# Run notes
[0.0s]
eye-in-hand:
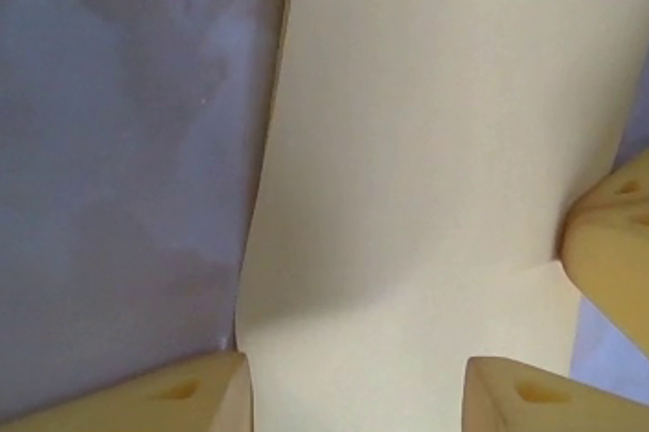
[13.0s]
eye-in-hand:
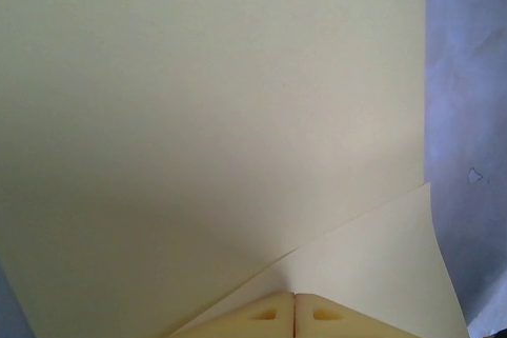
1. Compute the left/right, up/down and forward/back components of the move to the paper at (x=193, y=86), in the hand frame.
That's 0.017 meters to the left, 0.053 meters up and 0.002 meters back.
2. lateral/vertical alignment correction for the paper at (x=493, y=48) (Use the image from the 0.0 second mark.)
0.022 meters to the right and 0.031 meters up.
